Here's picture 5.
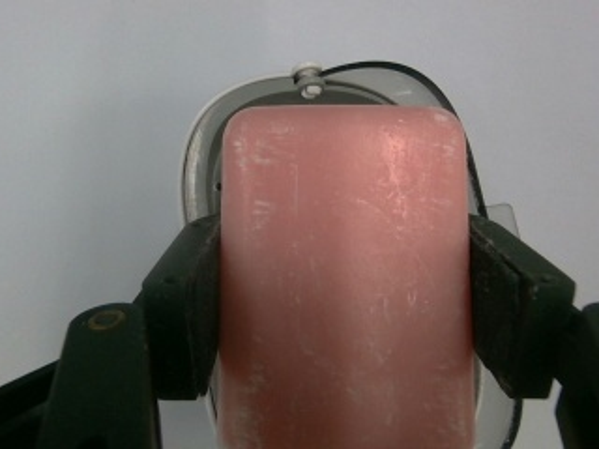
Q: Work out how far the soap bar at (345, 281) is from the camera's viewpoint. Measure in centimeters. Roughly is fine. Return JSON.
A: {"result_cm": 8}
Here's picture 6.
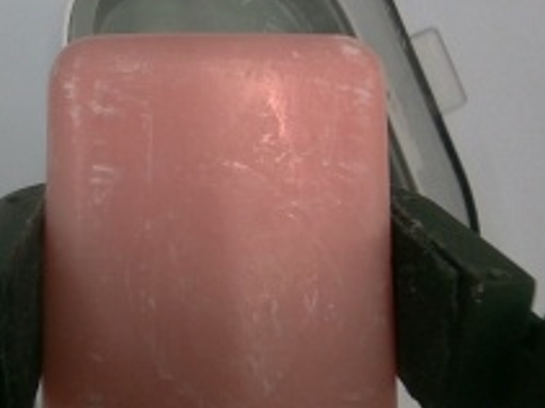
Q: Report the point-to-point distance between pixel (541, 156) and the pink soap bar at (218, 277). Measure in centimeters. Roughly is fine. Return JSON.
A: {"result_cm": 16}
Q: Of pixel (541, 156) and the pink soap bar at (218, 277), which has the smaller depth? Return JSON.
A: {"result": "pink soap bar at (218, 277)"}
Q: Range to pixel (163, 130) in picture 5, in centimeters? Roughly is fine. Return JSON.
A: {"result_cm": 17}
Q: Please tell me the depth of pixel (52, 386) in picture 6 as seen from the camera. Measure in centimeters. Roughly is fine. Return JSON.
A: {"result_cm": 8}
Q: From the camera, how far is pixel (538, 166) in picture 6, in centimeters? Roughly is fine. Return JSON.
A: {"result_cm": 21}
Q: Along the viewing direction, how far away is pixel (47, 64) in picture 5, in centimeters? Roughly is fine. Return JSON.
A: {"result_cm": 18}
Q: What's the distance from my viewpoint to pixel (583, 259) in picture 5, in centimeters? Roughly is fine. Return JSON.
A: {"result_cm": 16}
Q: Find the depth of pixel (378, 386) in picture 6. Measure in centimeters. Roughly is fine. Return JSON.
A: {"result_cm": 9}
